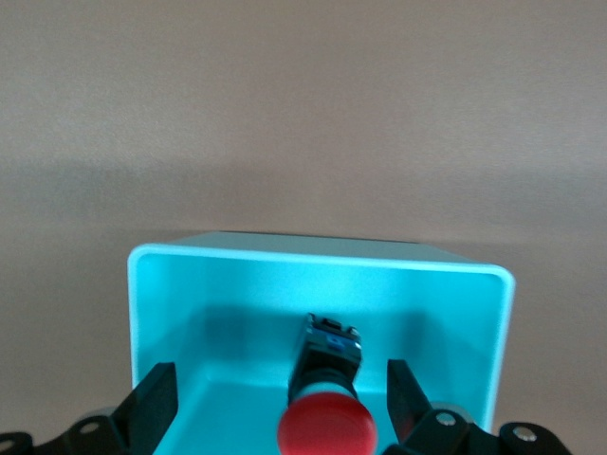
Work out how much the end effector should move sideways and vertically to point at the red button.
1.8 centimeters right / 0.6 centimeters down
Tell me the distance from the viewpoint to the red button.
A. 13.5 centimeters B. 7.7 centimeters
A
